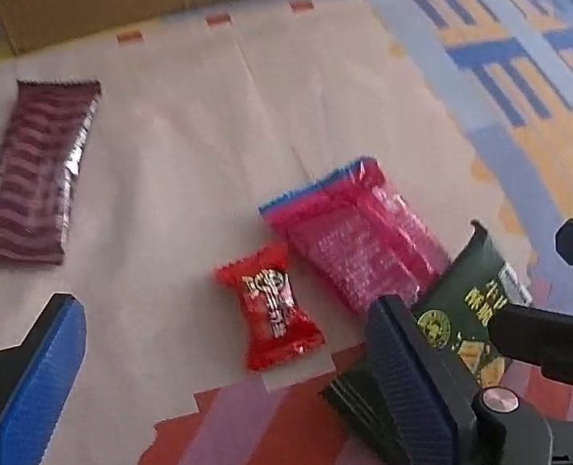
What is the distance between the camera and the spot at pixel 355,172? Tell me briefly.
The depth is 8.0 inches.

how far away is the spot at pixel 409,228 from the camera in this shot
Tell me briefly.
Roughly 7.4 inches.

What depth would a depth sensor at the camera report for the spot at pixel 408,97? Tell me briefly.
Somewhere near 9.5 inches.

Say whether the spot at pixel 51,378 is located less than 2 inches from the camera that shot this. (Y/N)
N

